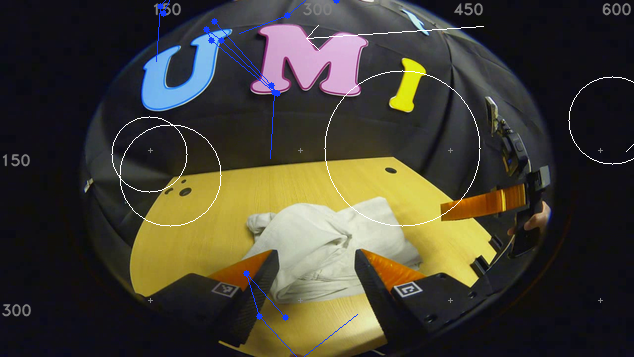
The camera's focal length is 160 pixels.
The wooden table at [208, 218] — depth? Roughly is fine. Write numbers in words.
Fourteen inches.
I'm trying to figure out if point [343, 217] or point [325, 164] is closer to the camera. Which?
Point [343, 217].
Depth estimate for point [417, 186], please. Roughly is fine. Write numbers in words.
Twenty-one inches.
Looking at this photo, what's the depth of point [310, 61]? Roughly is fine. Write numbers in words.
Twelve inches.
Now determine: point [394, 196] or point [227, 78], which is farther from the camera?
Point [394, 196].
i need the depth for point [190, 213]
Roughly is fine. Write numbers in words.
Fourteen inches.
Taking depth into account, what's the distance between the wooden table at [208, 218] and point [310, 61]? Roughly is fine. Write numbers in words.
Twenty-two inches.
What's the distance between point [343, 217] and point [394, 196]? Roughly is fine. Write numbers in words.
Nine inches.
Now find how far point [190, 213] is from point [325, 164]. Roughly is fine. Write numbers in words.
Twenty-two inches.
